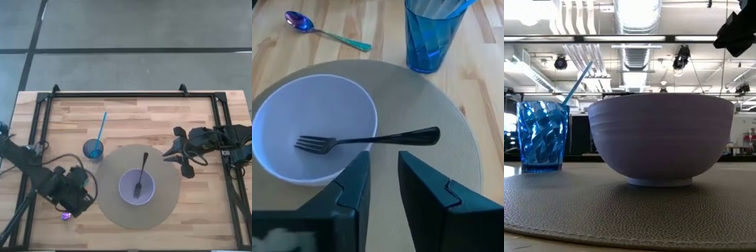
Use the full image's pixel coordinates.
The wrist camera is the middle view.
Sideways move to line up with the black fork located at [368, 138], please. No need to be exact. Probably 1 centimeter to the left.
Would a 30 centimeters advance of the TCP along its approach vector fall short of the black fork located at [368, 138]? No
